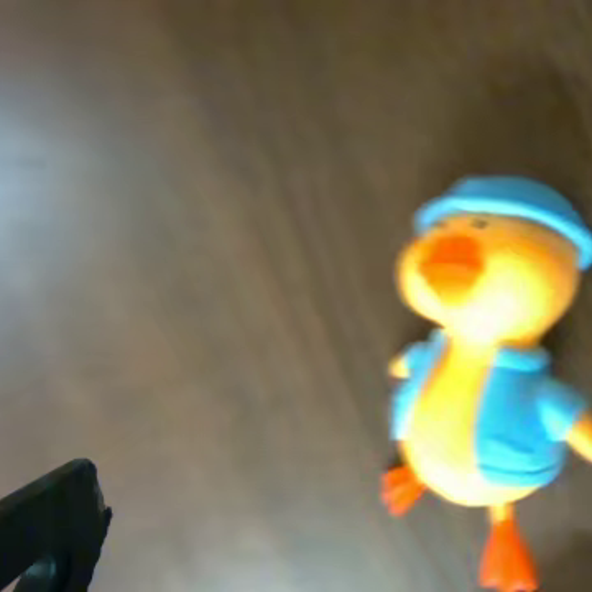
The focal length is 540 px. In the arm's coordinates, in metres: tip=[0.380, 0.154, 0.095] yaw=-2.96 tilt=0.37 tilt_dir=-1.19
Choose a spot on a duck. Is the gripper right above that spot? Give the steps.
Duck: pixel (490, 420)
Going straight down, the gripper lands at: (383, 361)
Error right in the picture ≈ 0.032 m
Error up in the picture ≈ -0.006 m
Picture right, in the arm's axes = (cos(yaw), sin(yaw)) = (cos(-2.96), sin(-2.96)) = (-0.984, -0.181)
Picture up, in the arm's axes = (-sin(yaw), cos(yaw)) = (0.181, -0.984)
Move = error right × picture right + error up × picture up = 0.032 × (-0.984, -0.181) + (-0.006) × (0.181, -0.984) = (-0.033, 0.000) m
Goal = tip + move = (0.380, 0.154) + (-0.033, 0.000) = (0.347, 0.154) m
Distance to move = √((-0.033)² + 0.000²) = 0.033 m
Lined up (within 0.02 m)? 0.033 ≥ 0.02, so no
